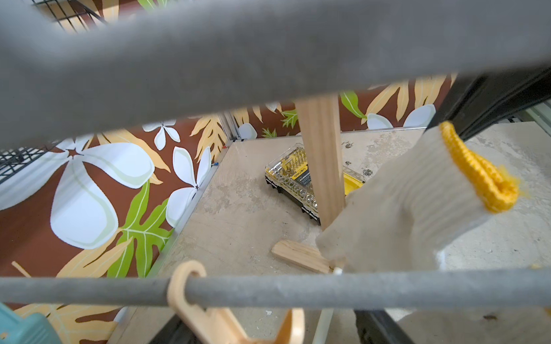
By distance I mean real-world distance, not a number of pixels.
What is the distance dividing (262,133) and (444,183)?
0.650m

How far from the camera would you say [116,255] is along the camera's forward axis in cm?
38.4

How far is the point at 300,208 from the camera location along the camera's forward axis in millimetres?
431

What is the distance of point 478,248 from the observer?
0.303 m

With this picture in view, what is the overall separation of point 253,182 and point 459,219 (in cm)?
44.7

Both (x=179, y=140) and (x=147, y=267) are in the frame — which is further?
(x=179, y=140)

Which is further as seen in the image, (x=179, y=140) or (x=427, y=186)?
(x=179, y=140)

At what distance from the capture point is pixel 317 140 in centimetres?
16.6

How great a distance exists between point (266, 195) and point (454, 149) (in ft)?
1.301

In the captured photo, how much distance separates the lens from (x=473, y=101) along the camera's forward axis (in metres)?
0.108

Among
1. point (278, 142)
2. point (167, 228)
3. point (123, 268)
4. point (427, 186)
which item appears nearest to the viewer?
point (427, 186)

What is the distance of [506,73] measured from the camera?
98mm

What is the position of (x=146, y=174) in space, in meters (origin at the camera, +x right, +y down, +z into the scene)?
(-0.252, 0.005, 0.446)

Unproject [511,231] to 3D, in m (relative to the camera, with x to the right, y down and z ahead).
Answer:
(0.341, 0.081, 0.308)

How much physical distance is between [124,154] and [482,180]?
1.560 ft

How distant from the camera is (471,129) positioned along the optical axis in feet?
0.378

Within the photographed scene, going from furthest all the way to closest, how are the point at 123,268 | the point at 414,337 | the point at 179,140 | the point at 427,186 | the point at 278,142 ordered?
the point at 278,142 → the point at 179,140 → the point at 123,268 → the point at 414,337 → the point at 427,186

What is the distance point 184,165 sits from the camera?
544 mm

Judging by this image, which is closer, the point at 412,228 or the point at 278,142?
the point at 412,228

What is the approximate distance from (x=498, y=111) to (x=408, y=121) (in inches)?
20.98

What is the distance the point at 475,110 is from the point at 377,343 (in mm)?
111

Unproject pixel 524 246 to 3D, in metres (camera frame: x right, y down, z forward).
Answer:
(0.341, 0.096, 0.290)

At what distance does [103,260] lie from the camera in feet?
1.198
